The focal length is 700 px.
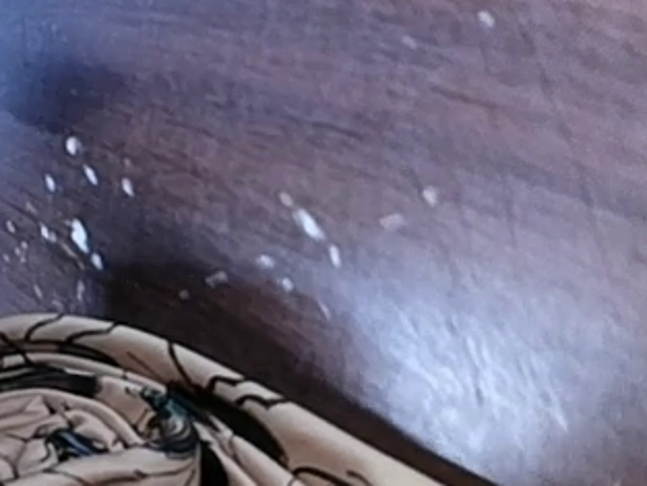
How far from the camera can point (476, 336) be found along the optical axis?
0.07 m

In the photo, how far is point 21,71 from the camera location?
0.12 m

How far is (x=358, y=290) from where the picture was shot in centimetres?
8.2

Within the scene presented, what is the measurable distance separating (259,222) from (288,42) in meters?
0.02

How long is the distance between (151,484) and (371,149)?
0.05 metres

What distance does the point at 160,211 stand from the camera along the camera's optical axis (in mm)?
101

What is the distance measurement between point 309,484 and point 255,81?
50 millimetres

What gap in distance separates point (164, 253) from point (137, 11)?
3.7 centimetres

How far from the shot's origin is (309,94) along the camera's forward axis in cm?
8.3

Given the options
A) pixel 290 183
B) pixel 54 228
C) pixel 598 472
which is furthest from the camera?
pixel 54 228

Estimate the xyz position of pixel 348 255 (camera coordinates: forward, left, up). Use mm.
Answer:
(83, -3, -1)

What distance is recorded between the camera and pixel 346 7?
78 mm

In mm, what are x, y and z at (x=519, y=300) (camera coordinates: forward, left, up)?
(70, -20, -6)

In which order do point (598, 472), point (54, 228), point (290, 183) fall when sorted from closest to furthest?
1. point (598, 472)
2. point (290, 183)
3. point (54, 228)

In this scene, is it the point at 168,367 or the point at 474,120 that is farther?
the point at 168,367

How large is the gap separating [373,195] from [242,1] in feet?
0.10

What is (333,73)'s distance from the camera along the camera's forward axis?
0.08 m

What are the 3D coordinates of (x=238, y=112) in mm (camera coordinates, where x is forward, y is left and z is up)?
(90, 11, 17)

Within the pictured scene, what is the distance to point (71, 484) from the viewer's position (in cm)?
7.7

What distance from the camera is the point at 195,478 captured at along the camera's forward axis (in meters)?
0.08

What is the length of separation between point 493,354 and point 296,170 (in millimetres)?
32
